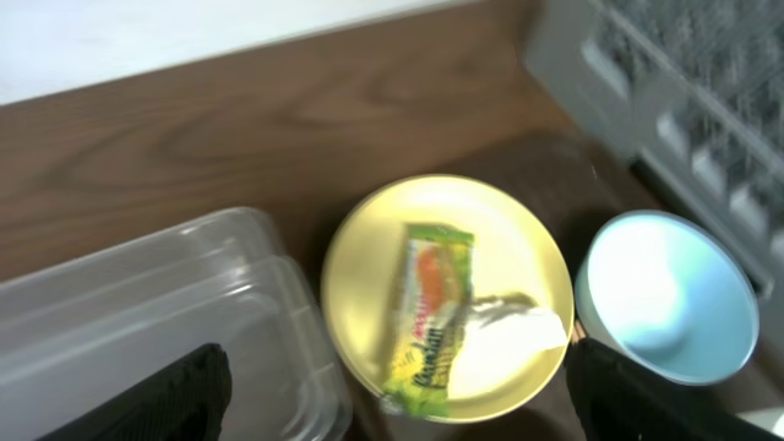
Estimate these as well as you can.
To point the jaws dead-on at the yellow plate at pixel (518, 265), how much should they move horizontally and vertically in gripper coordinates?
Right 100 millimetres / down 101 millimetres.

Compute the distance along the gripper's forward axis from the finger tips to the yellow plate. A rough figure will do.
203 millimetres.

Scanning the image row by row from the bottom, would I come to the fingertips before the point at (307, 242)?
Yes.

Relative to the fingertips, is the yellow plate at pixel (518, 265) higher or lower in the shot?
Higher.

